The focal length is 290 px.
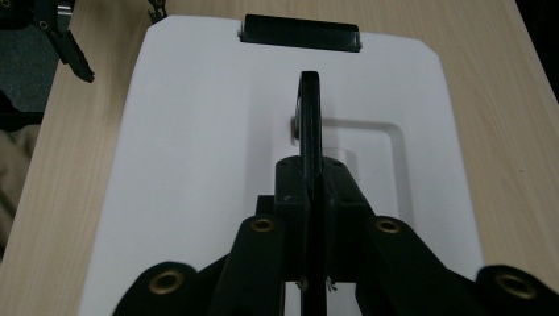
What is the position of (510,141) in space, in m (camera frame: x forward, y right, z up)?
(0.339, 0.278, 0.021)

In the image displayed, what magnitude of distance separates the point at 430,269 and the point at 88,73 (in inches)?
11.06

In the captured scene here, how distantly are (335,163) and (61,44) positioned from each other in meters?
0.240

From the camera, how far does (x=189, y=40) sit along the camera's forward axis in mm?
148

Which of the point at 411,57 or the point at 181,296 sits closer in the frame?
the point at 181,296

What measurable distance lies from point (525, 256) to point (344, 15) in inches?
13.49

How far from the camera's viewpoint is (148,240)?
0.320 ft

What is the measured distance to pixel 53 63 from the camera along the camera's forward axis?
1008 millimetres

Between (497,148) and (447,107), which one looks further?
(497,148)

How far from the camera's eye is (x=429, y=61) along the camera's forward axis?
0.165 meters

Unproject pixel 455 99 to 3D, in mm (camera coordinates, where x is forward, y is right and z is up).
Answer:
(349, 217, 73)

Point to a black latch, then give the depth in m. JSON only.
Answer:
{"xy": [299, 32], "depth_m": 0.150}

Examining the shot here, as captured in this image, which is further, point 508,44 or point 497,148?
point 508,44

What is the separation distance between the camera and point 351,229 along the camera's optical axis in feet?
0.245

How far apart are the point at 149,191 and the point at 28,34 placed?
1.351m

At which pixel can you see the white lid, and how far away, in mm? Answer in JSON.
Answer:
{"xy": [190, 165], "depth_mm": 112}

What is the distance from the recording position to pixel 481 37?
15.46 inches

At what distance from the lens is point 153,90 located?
138mm

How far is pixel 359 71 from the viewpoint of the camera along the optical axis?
155 millimetres
